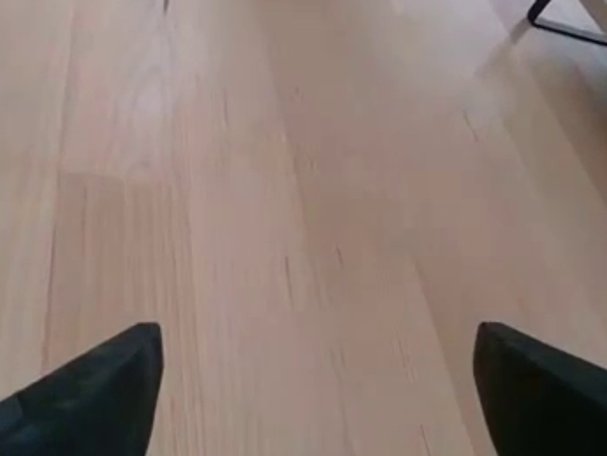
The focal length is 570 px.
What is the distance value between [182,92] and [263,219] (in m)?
0.073

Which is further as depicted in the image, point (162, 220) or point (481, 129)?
point (481, 129)

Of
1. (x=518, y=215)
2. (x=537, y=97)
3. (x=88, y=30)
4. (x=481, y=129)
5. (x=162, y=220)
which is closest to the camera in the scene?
(x=162, y=220)

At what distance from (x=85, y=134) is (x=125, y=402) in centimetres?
15.5

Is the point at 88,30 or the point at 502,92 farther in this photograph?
the point at 502,92

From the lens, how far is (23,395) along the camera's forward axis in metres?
0.073

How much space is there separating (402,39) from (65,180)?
0.231 meters

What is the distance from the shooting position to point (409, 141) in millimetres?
291

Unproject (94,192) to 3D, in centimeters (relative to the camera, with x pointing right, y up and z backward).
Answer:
(-7.4, 1.2, -19.9)

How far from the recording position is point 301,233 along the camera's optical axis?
0.739 ft

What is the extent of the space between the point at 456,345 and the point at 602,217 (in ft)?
0.480

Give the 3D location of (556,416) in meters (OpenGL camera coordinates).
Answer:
(0.037, -0.027, -0.084)

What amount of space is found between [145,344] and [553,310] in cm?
20.9

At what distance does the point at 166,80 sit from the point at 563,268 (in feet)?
0.660

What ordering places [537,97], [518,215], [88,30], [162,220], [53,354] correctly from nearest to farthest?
[53,354] < [162,220] < [88,30] < [518,215] < [537,97]

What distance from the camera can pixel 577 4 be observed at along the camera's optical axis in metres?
0.484

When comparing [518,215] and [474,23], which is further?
[474,23]

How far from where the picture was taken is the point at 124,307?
6.94 inches

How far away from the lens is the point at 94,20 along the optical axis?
0.846 feet

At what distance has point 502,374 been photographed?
10.0cm

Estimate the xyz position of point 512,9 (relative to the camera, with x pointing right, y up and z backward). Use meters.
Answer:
(0.154, 0.161, -0.446)

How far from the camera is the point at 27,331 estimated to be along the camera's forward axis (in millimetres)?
159

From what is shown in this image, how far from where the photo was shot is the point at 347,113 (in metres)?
0.286
